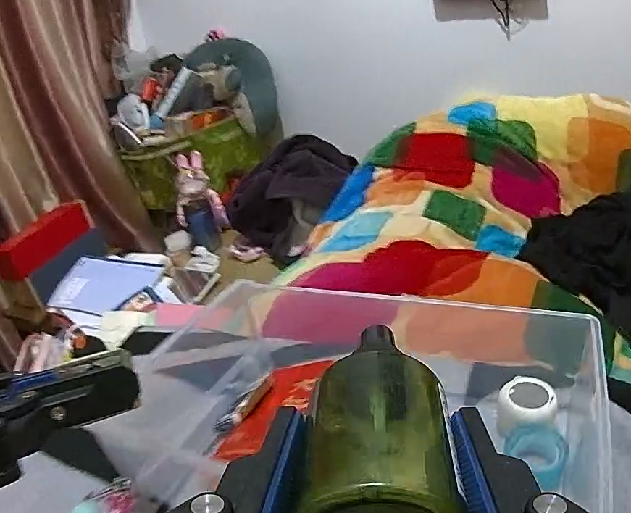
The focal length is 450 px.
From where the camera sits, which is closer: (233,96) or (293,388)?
(293,388)

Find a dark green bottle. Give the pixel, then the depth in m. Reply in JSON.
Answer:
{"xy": [377, 474], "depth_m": 0.080}

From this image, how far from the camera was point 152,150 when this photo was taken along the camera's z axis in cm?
182.8

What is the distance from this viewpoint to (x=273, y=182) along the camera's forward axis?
3.443ft

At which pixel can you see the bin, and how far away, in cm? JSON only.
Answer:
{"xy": [599, 409], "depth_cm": 16.2}

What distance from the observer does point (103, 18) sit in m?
1.831

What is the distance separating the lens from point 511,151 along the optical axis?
78.3 centimetres

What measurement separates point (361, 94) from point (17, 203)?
1486 millimetres

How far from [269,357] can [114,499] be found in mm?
169

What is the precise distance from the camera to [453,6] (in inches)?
56.24

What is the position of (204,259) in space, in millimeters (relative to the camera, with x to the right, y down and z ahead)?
(-288, 2, 1143)

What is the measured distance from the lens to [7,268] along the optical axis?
993 millimetres

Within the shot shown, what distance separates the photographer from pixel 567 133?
0.736 meters

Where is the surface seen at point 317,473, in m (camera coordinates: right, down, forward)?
(0.000, 0.046, 0.087)

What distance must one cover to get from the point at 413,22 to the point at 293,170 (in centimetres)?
93.3

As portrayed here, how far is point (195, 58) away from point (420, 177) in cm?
153.7

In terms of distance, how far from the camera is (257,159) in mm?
1929

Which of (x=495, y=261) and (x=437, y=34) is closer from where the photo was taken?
(x=495, y=261)
